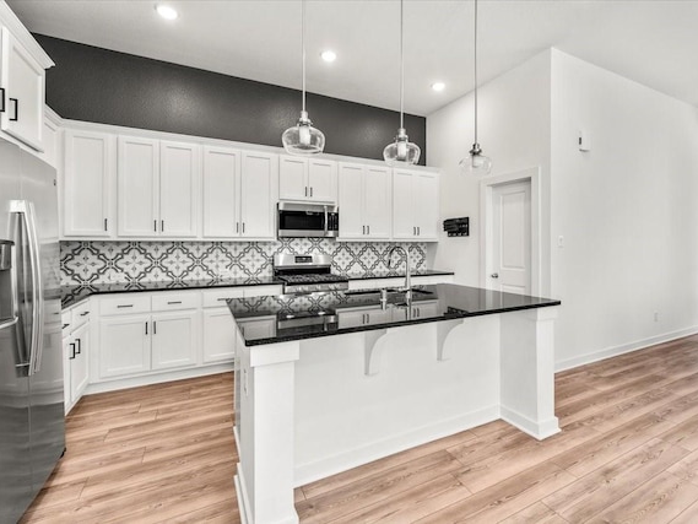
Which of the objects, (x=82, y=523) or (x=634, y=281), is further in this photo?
(x=634, y=281)

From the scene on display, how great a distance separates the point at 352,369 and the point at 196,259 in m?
2.76

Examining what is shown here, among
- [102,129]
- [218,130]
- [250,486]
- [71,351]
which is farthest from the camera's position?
[218,130]

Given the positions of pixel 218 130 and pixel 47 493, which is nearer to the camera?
pixel 47 493

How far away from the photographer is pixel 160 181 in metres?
3.73

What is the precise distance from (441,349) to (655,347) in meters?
3.93

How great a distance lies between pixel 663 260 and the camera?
468 cm

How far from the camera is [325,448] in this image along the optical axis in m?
2.07

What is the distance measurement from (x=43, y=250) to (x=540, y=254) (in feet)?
13.4

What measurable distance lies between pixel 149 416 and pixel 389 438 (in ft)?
6.34

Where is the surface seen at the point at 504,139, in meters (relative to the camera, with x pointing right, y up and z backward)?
(1.81, 1.42, -4.15)

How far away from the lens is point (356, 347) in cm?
213

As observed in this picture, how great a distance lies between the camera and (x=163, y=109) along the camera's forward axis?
3.97m

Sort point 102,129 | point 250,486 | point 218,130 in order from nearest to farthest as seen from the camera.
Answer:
point 250,486
point 102,129
point 218,130

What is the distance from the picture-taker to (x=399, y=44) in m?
3.66

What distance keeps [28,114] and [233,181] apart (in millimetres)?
1816

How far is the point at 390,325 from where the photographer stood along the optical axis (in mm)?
1769

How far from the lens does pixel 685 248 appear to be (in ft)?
16.2

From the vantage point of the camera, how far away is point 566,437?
243cm

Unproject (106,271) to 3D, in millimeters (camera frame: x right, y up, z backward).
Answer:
(-2489, -101, -3782)

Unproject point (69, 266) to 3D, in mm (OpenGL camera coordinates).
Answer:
(-2744, -48, -3631)

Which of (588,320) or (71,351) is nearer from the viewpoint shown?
(71,351)

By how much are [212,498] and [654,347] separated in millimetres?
5253
